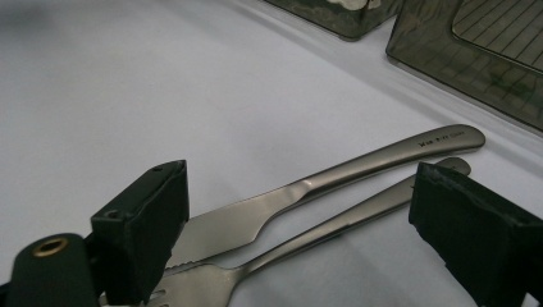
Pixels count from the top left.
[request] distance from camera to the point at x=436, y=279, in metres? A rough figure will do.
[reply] about 0.11 metres
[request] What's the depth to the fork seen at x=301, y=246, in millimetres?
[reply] about 119 millimetres
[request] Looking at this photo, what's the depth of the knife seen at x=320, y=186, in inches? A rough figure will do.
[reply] about 5 inches
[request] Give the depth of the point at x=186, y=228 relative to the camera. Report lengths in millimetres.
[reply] about 128 millimetres
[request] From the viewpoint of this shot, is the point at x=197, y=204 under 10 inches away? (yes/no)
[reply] yes
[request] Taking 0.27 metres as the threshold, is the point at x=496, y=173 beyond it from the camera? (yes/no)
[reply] no
